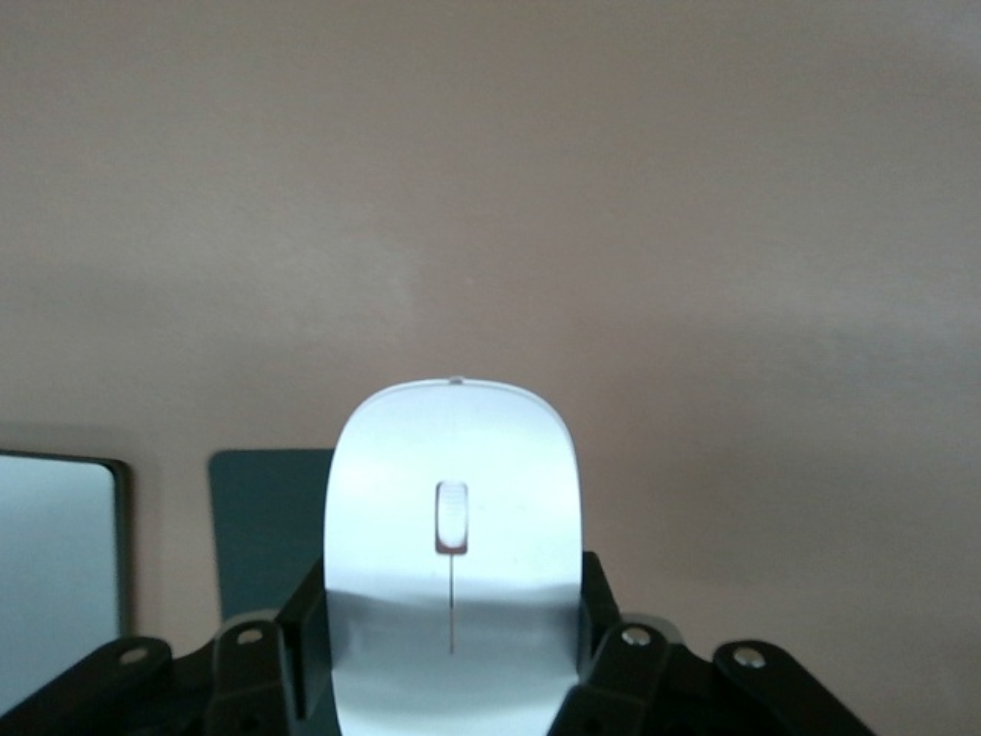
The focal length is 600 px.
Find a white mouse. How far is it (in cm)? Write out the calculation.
Pixel: (454, 522)
Opposite edges: (325, 557), (580, 557)
Span in pixels = 580 − 325 = 255 px
Actual span ≈ 5.5 cm
Distance = focal length × actual span ÷ span in pixels = 600 × 5.5 ÷ 255 = 12.9 cm
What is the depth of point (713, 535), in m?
0.335
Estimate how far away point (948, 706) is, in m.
0.333
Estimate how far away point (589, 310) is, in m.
0.328
